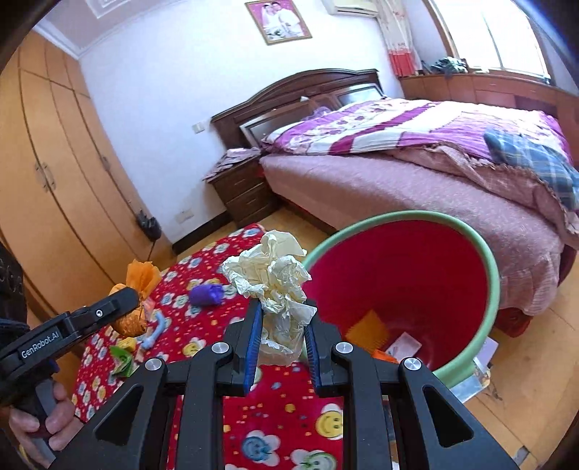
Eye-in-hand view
Q: Let me know the depth of the cream crumpled plastic wad at [271, 275].
[A] 0.065 meters
[B] 0.114 meters
A: B
Q: I want to know how far point [198, 129] is from the camera.
[A] 1.688 meters
[B] 2.511 meters
[C] 3.736 meters
A: A
Q: What is the distance between the camera and point [355, 325]?
[A] 0.389 meters
[B] 0.200 meters
A: A
Q: the depth at point [476, 240]?
[A] 0.183 meters
[B] 0.389 meters
A: A
Q: Along the camera's optical axis, how much farther is point [328, 219] than point [290, 285]?
[A] 0.360 meters
[B] 1.011 meters
[C] 1.695 meters
[D] 0.604 meters
A: B
Q: Quick check: how far is point [476, 240] from the cream crumpled plastic wad at [271, 275]?
[A] 0.234 meters
[B] 0.136 meters
A: A
